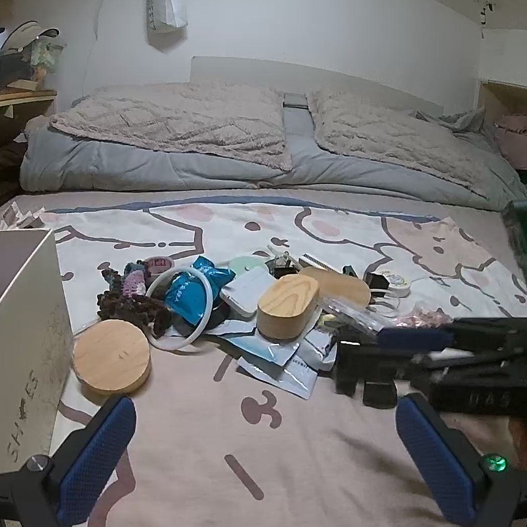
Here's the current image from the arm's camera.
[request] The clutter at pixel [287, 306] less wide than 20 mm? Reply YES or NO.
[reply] NO
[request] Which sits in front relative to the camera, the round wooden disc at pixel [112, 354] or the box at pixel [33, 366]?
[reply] The box
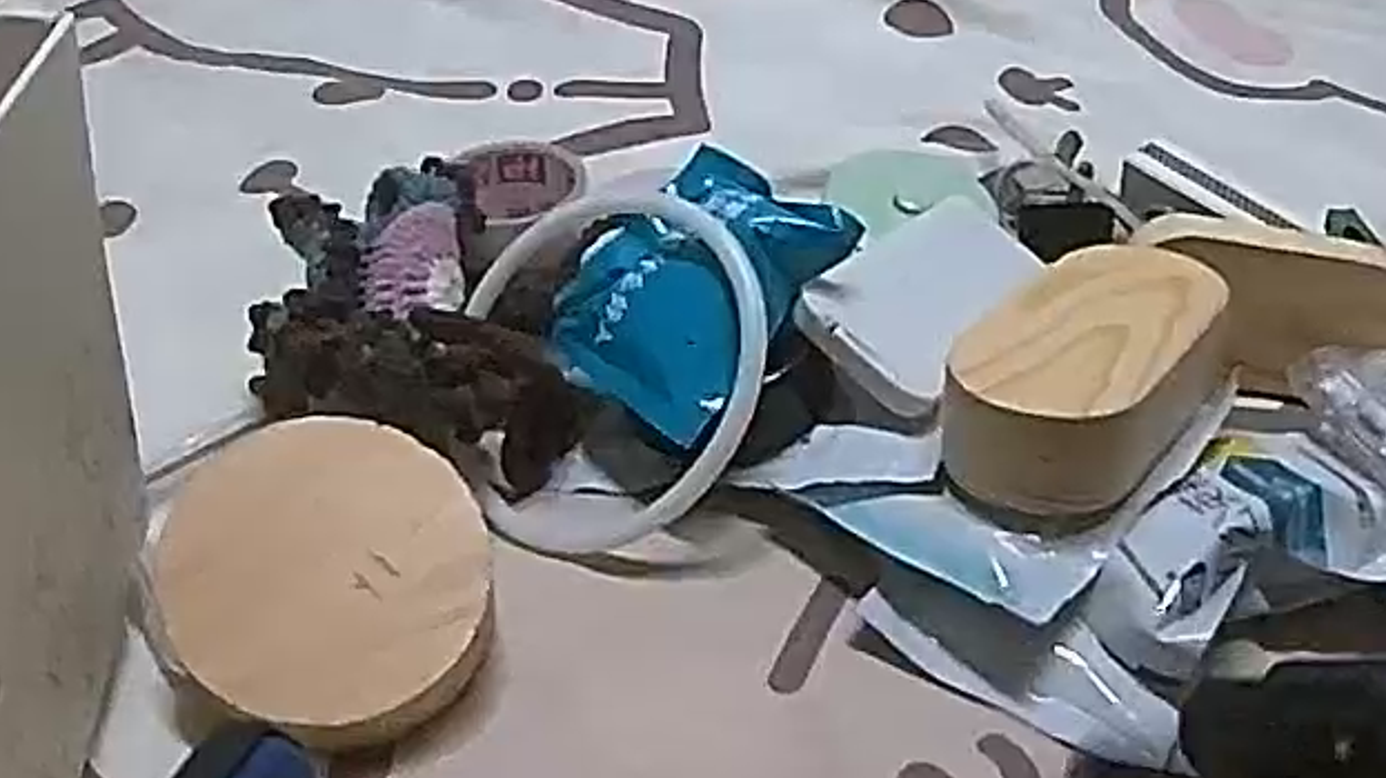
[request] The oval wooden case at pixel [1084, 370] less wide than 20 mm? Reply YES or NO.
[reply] NO
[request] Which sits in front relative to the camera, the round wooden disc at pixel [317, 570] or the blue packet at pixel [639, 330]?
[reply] The round wooden disc
